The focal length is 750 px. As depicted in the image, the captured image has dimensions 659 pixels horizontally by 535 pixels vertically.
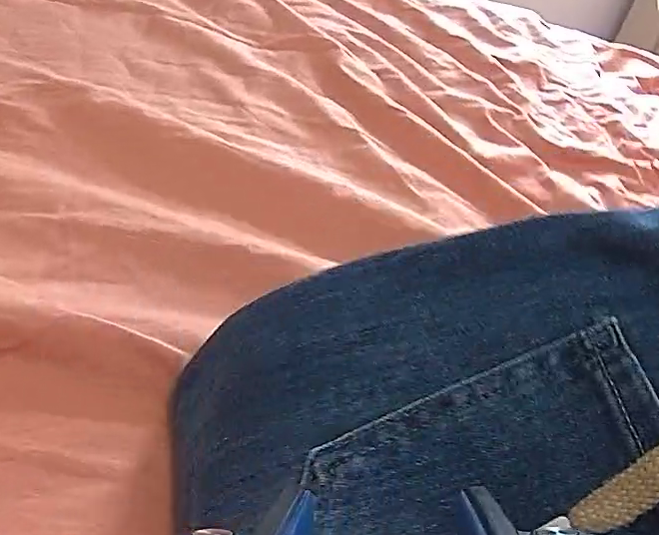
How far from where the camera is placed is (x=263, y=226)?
432mm

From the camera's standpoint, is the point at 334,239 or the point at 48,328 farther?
the point at 334,239

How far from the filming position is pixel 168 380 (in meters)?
0.32

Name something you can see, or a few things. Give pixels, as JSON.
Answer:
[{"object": "pants", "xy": [538, 417]}]

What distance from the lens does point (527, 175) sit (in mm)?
580

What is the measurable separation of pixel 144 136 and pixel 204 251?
0.12 m

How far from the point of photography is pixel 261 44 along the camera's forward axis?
0.66 meters

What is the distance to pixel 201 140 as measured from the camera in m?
0.46

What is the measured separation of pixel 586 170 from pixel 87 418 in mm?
483

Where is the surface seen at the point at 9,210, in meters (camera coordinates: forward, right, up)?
(0.382, -0.175, 0.034)

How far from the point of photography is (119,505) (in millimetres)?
272

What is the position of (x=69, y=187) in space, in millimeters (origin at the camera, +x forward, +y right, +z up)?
(406, -147, 47)

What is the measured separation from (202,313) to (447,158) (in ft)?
0.87

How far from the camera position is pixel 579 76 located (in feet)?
2.65

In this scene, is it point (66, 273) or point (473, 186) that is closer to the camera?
point (66, 273)

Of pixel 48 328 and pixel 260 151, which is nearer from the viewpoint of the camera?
pixel 48 328

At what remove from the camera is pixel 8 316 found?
1.018ft

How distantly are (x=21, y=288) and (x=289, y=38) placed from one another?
0.41 meters
